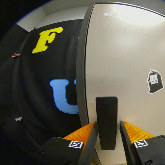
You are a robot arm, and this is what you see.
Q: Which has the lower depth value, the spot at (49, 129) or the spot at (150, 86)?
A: spot at (150, 86)
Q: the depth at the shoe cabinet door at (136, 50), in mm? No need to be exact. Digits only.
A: 130
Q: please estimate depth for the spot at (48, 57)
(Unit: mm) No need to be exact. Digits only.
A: 608
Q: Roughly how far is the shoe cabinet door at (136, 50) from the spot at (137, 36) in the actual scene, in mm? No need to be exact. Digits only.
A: 48
